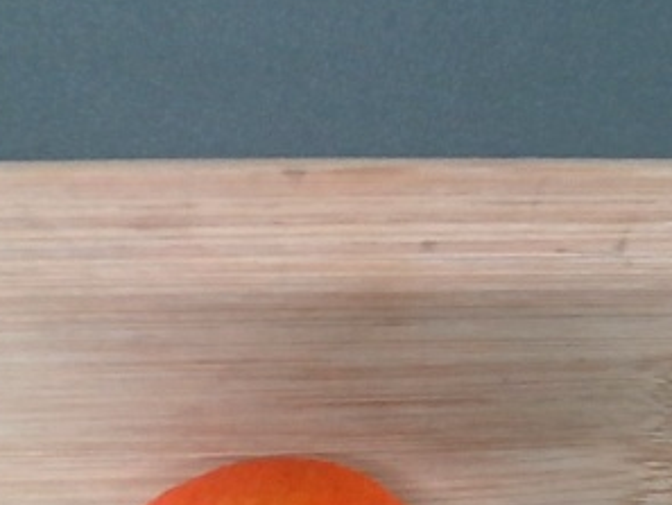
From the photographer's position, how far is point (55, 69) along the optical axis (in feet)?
0.533

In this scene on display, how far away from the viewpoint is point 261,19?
164 mm

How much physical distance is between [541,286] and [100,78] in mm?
89

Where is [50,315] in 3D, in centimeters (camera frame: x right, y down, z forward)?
(-5.1, 1.1, 15.6)

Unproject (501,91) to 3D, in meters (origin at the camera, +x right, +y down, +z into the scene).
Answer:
(0.031, -0.030, 0.168)

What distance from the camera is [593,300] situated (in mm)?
160

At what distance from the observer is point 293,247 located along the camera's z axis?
0.157 meters

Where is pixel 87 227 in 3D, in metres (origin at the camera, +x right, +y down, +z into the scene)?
(-0.044, -0.004, 0.155)

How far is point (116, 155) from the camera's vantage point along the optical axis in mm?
165

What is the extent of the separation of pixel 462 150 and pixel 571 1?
0.034 m

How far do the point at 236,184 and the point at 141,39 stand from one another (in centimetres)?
3.3

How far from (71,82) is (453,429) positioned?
95mm

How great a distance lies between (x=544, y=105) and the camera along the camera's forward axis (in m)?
0.169

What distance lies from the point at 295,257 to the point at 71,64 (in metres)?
0.055

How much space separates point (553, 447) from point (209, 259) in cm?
7.3

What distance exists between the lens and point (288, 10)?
164 mm

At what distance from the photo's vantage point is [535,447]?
0.163m

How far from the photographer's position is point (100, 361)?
0.518 feet
